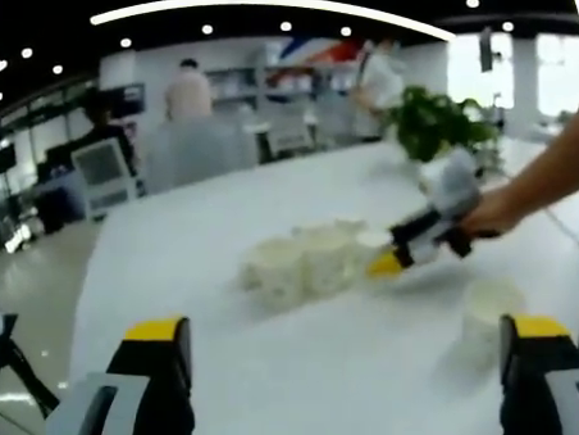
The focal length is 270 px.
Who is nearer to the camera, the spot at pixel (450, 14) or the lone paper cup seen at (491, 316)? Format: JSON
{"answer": "lone paper cup seen at (491, 316)"}
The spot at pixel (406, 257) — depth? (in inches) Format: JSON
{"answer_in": 12.8}
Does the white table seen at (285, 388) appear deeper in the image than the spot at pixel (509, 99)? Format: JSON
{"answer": false}
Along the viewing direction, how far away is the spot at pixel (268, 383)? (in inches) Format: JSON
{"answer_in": 10.5}
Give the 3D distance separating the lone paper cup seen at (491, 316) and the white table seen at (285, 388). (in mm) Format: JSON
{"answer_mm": 224}
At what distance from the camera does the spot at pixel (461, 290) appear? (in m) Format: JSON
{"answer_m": 0.334}
